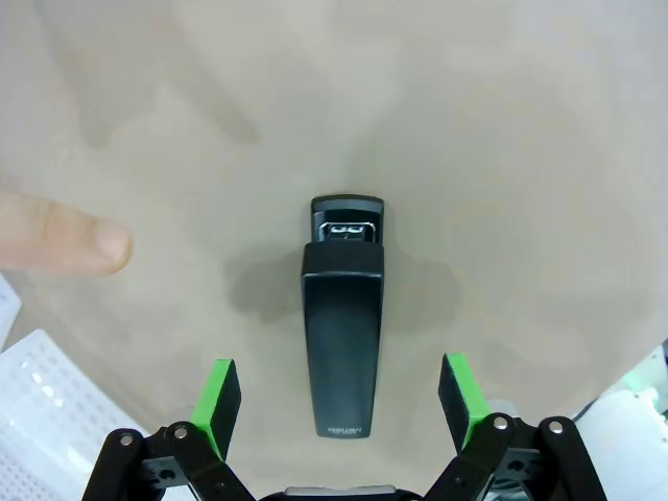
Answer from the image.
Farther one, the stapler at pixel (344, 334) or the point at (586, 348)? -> point at (586, 348)
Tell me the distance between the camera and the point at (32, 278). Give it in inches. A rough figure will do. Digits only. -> 8
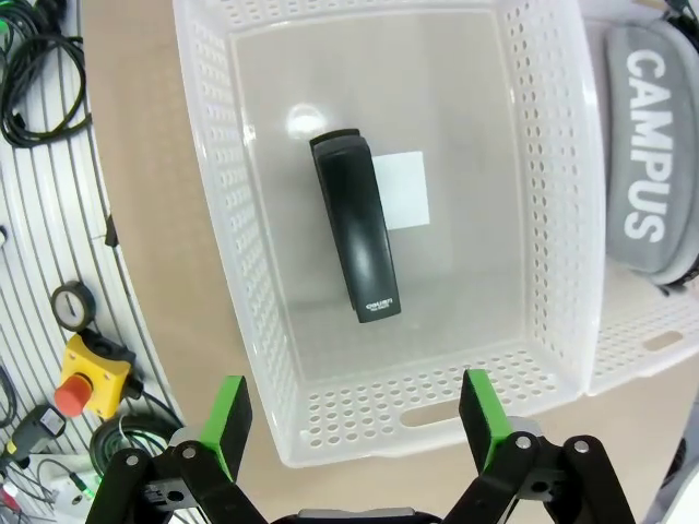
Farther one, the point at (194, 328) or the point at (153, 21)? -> point at (194, 328)
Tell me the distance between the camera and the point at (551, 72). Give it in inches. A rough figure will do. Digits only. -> 8
